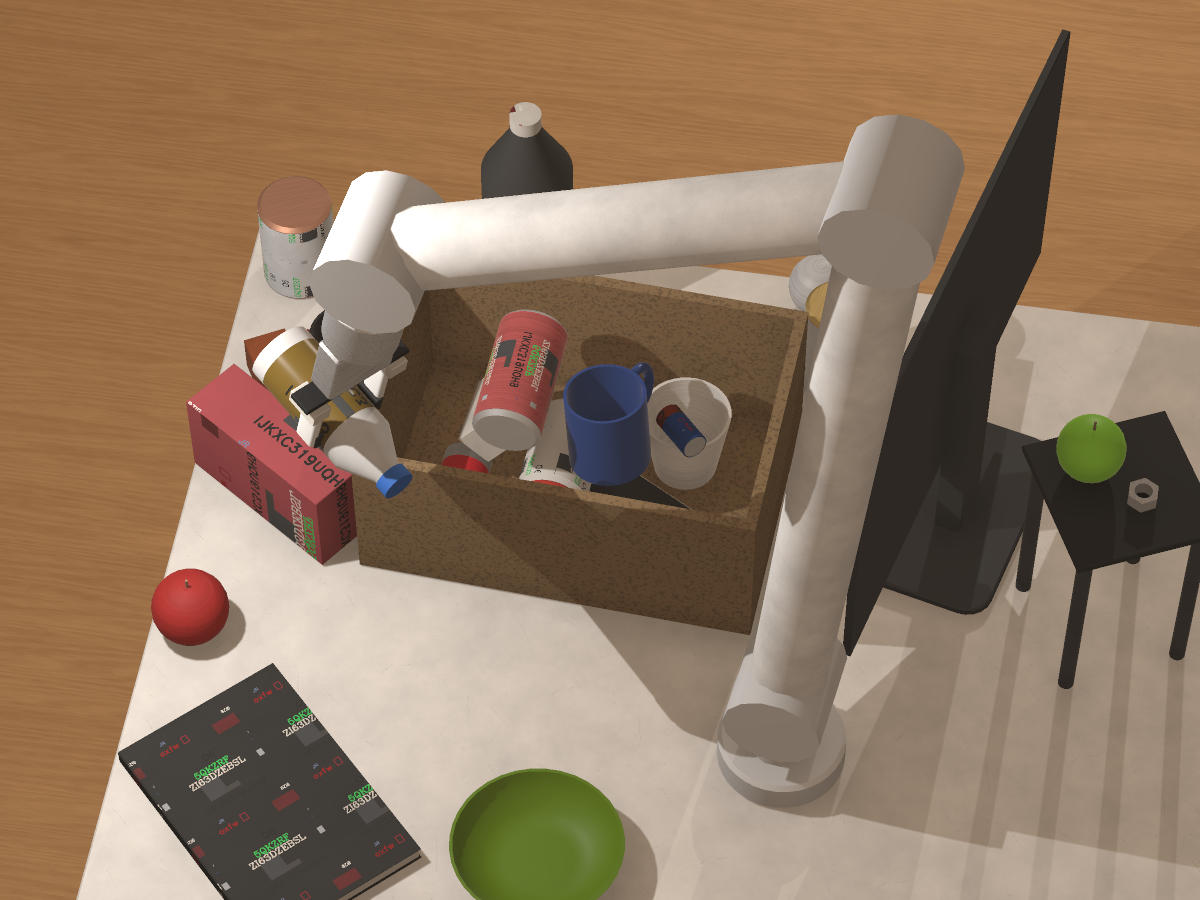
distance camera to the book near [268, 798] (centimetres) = 364
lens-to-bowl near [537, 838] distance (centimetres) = 362
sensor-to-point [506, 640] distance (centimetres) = 376
